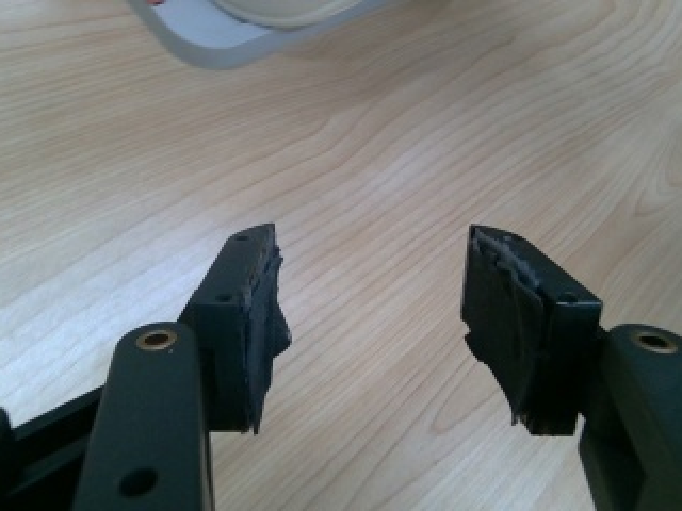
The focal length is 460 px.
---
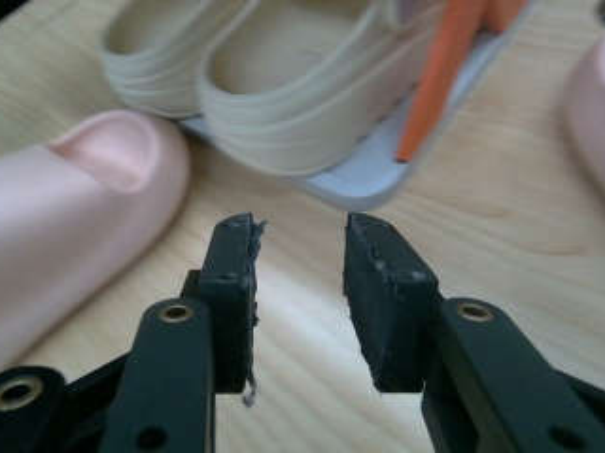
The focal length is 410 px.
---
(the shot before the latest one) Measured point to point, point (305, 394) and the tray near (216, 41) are fifteen centimetres apart.
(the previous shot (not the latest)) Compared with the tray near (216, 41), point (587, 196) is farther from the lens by seven centimetres.
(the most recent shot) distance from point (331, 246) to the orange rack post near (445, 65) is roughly ten centimetres
